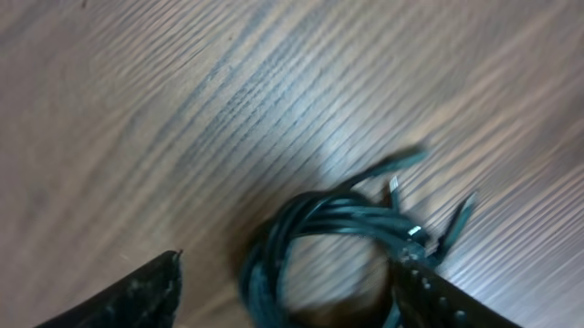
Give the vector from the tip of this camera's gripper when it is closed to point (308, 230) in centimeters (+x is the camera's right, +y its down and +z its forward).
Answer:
(1.1, 0.7, 8.6)

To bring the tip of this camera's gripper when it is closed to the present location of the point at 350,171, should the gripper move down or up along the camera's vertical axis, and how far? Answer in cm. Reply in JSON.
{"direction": "up", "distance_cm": 2.9}

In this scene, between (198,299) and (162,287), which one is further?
(198,299)

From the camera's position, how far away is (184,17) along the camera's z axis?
18.5 cm

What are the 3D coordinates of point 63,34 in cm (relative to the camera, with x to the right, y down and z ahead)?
(-14.4, -8.2, 18.4)

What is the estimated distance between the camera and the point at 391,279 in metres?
0.186

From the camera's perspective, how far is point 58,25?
0.603ft

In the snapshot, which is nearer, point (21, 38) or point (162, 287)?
point (162, 287)

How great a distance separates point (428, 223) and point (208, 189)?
0.140m

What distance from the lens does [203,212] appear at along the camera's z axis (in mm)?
185

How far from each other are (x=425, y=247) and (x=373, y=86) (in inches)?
4.22

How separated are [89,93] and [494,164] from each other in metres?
0.259

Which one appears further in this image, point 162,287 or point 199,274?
point 199,274

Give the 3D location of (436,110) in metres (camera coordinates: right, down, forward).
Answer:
(0.091, -0.034, 0.187)

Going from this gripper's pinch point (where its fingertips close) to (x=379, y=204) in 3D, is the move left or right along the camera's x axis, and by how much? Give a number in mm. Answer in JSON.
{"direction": "right", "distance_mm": 55}

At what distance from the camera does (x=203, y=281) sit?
18.4 cm

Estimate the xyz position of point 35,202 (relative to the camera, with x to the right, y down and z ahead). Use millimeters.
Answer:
(-161, 24, 183)

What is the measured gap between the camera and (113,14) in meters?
0.184

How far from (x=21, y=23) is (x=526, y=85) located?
322mm

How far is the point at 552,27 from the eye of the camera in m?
0.189

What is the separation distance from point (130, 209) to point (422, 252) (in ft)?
0.609

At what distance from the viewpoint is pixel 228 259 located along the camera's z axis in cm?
18.5

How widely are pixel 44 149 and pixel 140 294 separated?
16.8 centimetres

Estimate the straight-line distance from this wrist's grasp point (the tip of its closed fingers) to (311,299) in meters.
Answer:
0.104

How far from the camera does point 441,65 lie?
0.188 meters
